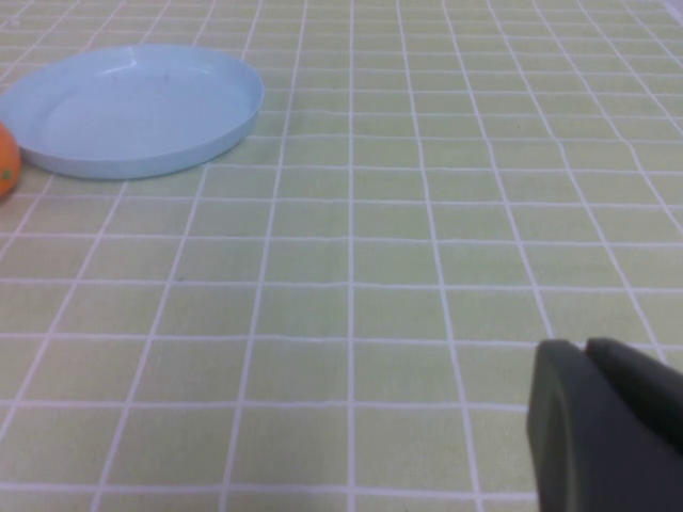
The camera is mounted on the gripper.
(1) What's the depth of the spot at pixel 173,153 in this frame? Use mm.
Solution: Approximately 386 mm.
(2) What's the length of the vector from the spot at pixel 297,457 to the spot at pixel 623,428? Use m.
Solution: Somewhere around 0.182 m.
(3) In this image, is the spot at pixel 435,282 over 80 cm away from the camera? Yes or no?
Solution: No
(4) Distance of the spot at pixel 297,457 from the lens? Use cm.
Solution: The depth is 25.0 cm.
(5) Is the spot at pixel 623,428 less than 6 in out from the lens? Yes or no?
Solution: Yes
